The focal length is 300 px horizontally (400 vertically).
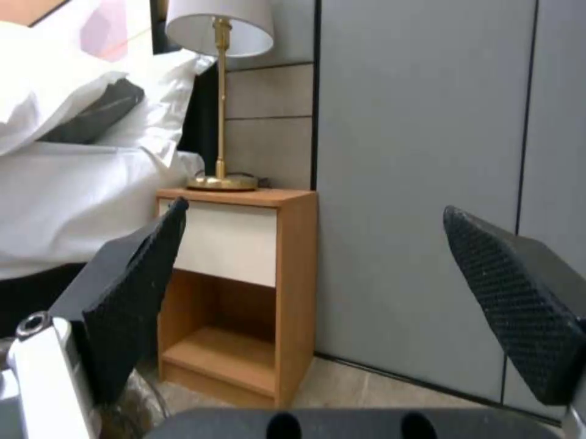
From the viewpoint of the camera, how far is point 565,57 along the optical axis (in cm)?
70.8

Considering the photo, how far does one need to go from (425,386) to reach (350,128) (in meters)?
0.626

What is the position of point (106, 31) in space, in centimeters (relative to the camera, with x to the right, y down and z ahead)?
(-74.6, -56.2, 118.4)

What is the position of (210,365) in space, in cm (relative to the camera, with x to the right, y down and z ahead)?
(-23.1, 30.7, 82.9)

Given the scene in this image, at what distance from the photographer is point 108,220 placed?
71.5 cm

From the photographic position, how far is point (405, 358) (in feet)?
2.975

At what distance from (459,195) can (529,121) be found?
0.205m

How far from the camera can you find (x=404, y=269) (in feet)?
2.905

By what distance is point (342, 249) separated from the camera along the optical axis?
3.128ft

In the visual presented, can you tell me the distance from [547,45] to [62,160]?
3.732 ft

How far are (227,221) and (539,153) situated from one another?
0.788 metres

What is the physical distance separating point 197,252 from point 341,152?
48.0 centimetres

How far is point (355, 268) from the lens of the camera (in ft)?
3.089

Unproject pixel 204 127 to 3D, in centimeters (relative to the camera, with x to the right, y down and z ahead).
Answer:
(-32.3, -24.9, 108.1)

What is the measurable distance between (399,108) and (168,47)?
0.863m

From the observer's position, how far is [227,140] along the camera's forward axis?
1073 millimetres

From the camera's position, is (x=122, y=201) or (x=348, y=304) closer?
(x=122, y=201)

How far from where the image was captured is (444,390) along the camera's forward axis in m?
0.869

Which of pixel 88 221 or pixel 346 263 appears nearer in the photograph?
pixel 88 221

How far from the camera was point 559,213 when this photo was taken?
2.405ft

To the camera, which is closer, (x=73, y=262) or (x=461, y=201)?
(x=73, y=262)
